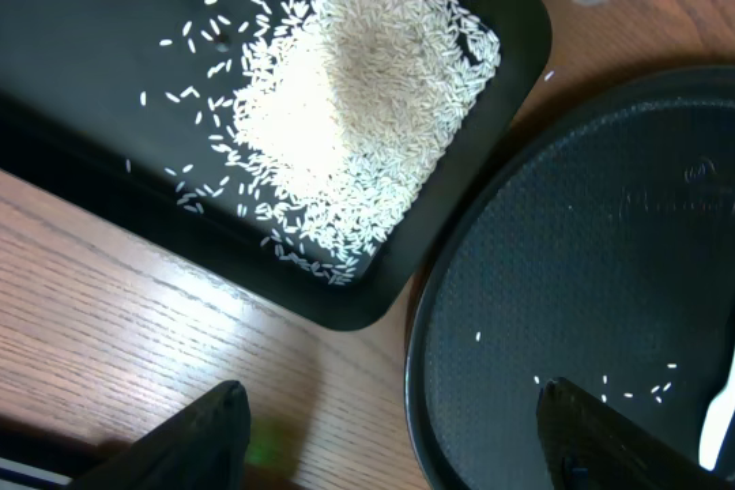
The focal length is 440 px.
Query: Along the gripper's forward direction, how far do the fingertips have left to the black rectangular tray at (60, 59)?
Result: Approximately 15.3 cm.
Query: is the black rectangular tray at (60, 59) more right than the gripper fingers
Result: nope
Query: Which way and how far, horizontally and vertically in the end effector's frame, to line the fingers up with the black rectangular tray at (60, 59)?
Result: 15.7 cm to the left and 6.1 cm up.
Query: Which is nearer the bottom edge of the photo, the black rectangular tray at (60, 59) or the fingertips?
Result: The fingertips.
